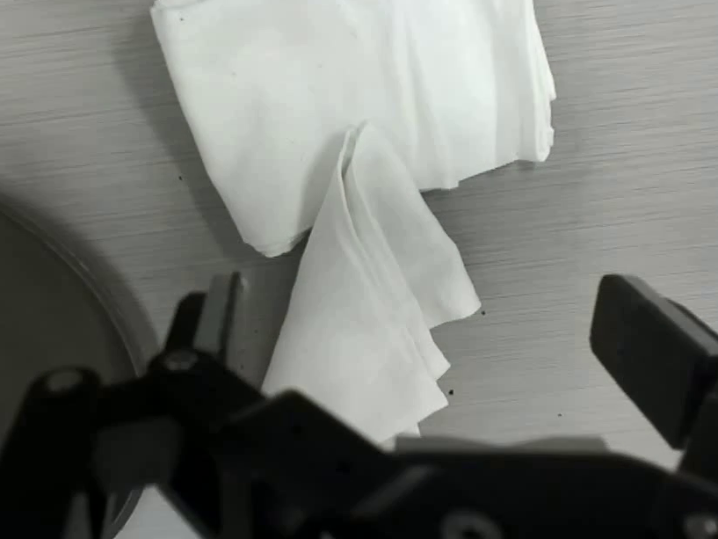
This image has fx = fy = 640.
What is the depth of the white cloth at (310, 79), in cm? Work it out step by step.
Real size ≈ 18.8 cm
Edges: (188, 123), (531, 1)
Apparent size = √((531 - 188)² + (123 - 1)²) = 364 px
Distance = focal length · real size / apparent size = 640 · 18.8 / 364 = 33.1 cm
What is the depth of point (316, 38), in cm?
33.0
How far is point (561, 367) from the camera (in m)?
0.432
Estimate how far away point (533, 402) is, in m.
0.442
